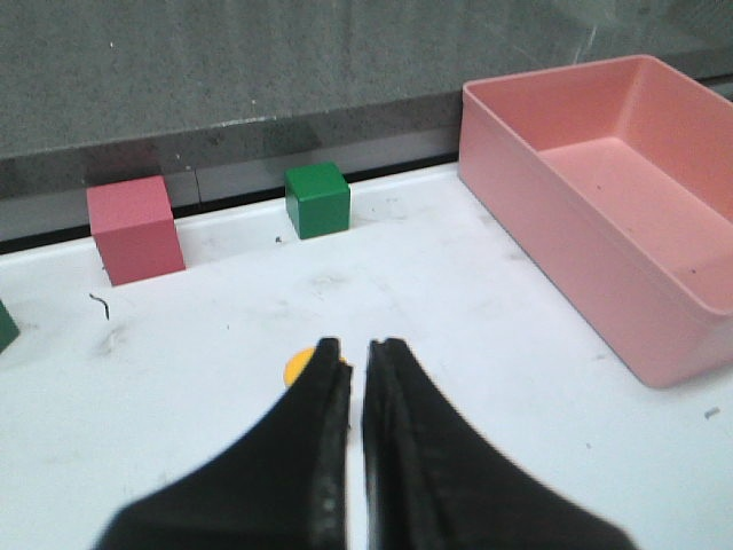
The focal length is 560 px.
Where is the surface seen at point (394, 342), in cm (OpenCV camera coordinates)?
(0.5, 1.8, 11.0)

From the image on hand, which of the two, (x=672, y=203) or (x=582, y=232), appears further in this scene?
(x=672, y=203)

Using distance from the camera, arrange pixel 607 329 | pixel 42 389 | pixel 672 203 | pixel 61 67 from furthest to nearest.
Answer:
pixel 672 203, pixel 61 67, pixel 607 329, pixel 42 389

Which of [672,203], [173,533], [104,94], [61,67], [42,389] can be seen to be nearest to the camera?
[173,533]

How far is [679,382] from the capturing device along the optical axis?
422mm

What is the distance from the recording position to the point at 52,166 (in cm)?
45.1

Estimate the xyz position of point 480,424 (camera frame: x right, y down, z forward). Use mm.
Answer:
(79, 122, 393)

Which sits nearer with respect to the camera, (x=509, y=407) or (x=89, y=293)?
(x=509, y=407)

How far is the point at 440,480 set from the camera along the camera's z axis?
6.5 cm

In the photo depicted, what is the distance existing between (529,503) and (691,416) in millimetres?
412

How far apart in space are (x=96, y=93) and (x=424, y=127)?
1.006ft

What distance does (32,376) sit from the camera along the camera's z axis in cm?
40.3

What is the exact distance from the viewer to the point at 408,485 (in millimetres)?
70

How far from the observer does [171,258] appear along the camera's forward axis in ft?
1.54

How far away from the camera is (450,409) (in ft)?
0.28

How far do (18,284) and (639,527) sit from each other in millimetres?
488

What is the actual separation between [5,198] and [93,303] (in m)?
0.11

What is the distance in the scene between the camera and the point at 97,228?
1.409ft

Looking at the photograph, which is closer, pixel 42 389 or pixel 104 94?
pixel 42 389

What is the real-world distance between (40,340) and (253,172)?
0.733ft

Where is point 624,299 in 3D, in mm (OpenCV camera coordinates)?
(186, 36, 410)

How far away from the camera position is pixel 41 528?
0.33 m

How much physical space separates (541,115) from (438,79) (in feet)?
0.40
